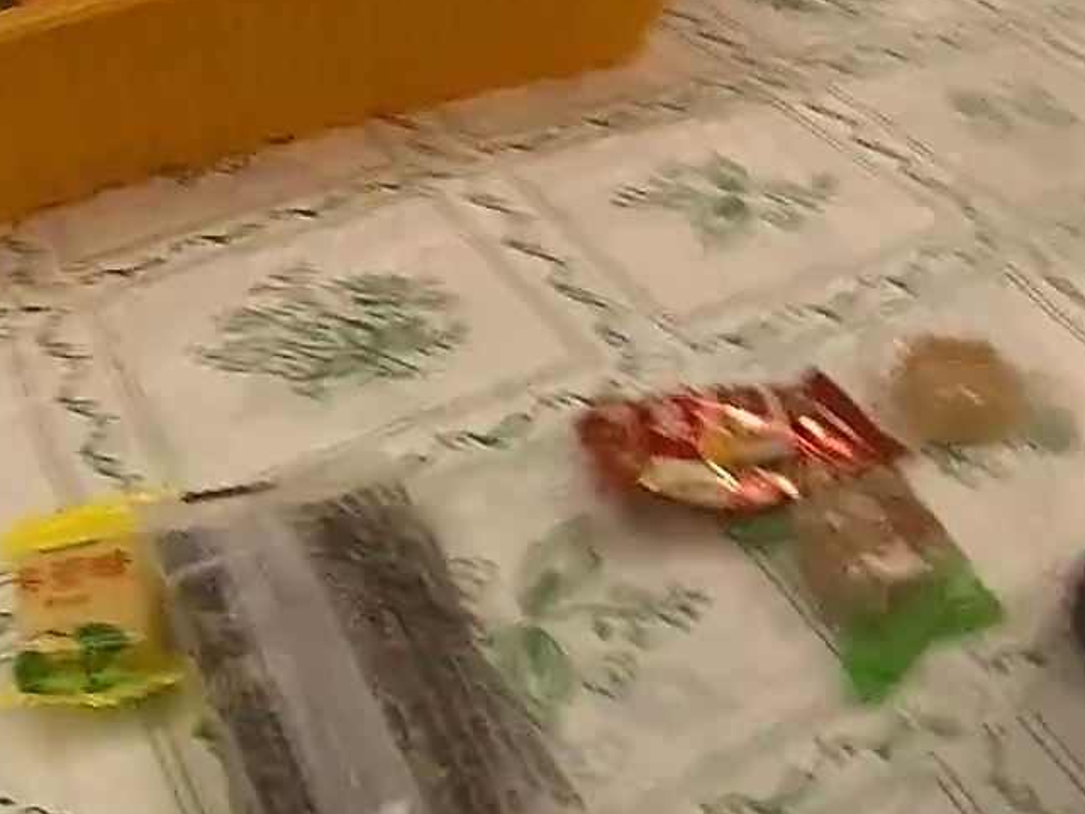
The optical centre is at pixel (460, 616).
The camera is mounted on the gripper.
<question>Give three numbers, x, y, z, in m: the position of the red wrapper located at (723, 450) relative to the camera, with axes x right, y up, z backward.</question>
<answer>(0.051, 0.016, -0.202)</answer>
